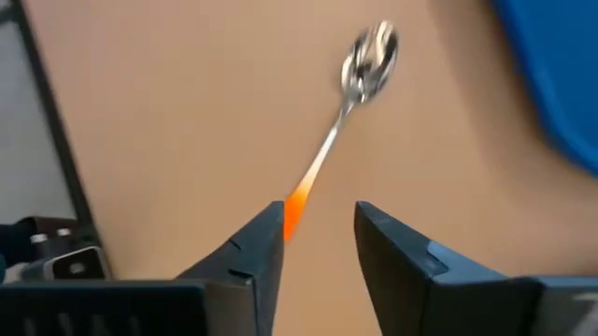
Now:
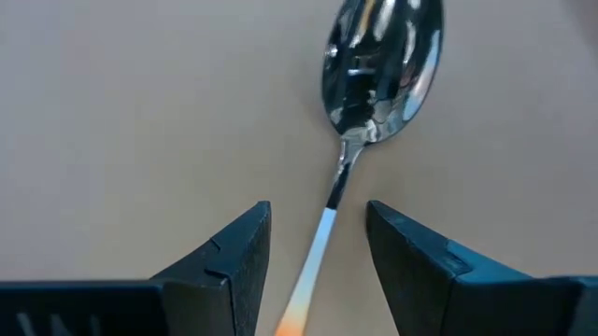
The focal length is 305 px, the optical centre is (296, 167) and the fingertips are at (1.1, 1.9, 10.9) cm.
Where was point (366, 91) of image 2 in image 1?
[363, 69]
